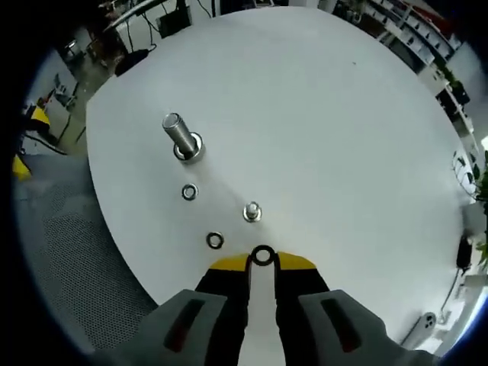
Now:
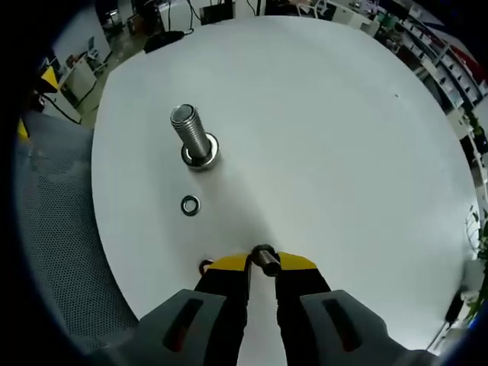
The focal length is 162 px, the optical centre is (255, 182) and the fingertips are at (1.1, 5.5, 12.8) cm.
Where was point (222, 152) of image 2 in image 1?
[205, 145]
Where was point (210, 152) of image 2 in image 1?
[196, 146]
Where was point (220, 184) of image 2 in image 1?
[209, 170]
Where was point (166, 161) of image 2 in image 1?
[162, 162]
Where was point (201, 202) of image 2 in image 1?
[197, 187]
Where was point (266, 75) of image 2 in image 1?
[232, 72]
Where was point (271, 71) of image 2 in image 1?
[236, 67]
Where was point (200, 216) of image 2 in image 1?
[198, 199]
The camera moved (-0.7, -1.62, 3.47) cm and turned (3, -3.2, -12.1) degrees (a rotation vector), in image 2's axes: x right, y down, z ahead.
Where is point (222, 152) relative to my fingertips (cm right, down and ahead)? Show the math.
In image 1: (205, 145)
Lens distortion: small
Corrected for the turn = (205, 145) rotated by (-3, 3.2, 12.1) degrees = (223, 146)
Disparity in y = 146 − 152 = -6 px, too small to triangulate
Depth ≈ 15.8 cm
Right of the camera ≈ -3.4 cm
Down from the camera ≈ -3.1 cm
Offset = (right, down, depth) − fingertips = (-3.4, -3.1, 15.8) − (1.1, 5.5, 12.8) = (-4.5, -8.6, 3.0) cm
Is that point where the fingertips would close? no
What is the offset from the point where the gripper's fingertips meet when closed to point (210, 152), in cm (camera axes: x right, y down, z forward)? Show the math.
In image 1: (196, 146)
Lens distortion: small
Corrected for the turn = (196, 146) rotated by (-3, 3.2, 12.1) degrees = (214, 145)
Disparity in y = 145 − 152 = -7 px, too small to triangulate
Depth ≈ 13.7 cm
Right of the camera ≈ -4.0 cm
Down from the camera ≈ -2.7 cm
Offset = (right, down, depth) − fingertips = (-4.0, -2.7, 13.7) − (1.1, 5.5, 12.8) = (-5.1, -8.2, 0.9) cm
Is that point where the fingertips would close? no
